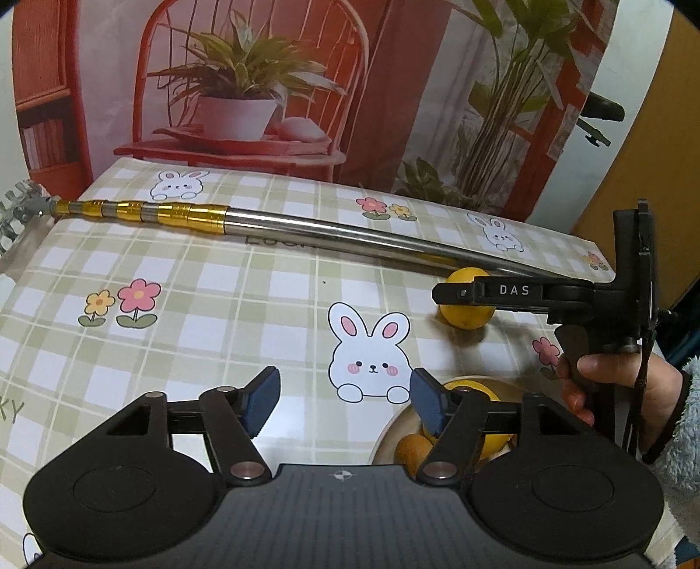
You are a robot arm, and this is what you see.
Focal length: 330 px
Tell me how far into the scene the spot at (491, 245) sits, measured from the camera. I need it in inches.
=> 16.6in.
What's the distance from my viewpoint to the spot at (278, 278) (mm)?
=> 296mm.
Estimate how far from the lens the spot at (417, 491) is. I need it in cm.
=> 5.4cm.
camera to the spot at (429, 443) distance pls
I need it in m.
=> 0.190m.
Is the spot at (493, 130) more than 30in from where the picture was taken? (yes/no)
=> No.
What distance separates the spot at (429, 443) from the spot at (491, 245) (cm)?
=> 32.3cm.
